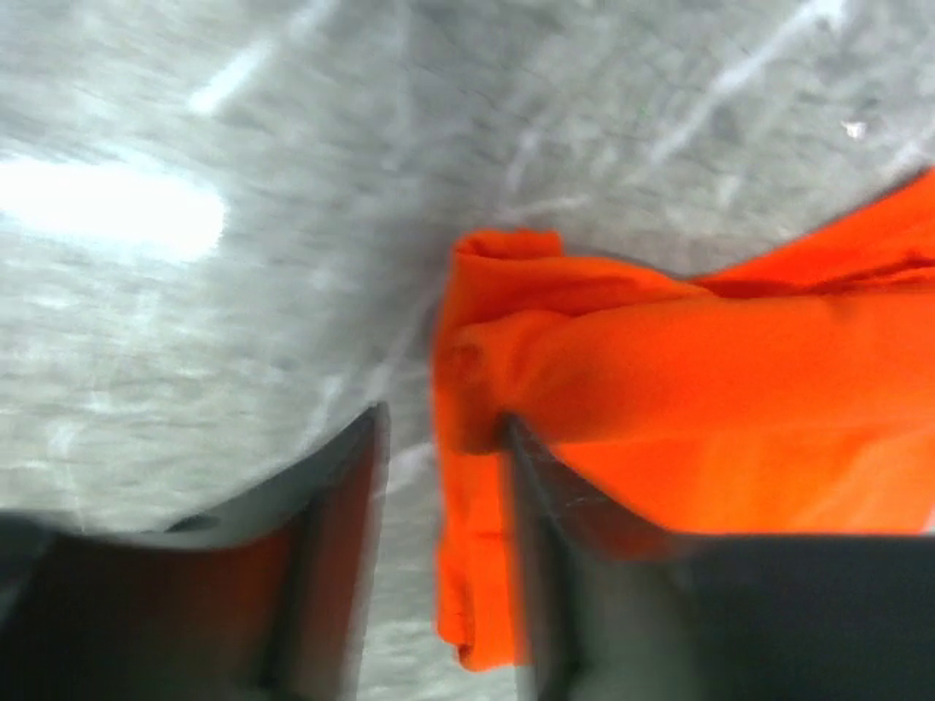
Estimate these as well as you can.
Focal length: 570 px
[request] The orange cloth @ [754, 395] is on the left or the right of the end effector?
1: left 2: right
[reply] 2
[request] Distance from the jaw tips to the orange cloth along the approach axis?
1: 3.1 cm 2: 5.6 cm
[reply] 1
